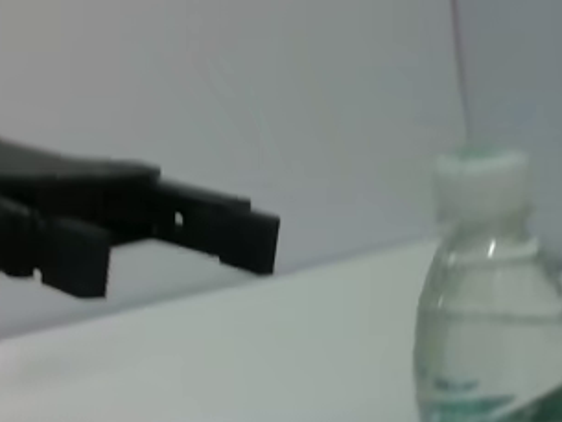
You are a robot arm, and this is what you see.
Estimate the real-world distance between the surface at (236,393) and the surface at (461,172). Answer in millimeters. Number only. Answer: 343
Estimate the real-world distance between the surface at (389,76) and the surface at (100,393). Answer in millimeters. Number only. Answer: 350
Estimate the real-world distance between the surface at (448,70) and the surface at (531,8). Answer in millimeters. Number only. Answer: 133
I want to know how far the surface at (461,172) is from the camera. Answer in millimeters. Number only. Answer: 359
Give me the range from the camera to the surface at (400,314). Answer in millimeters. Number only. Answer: 765
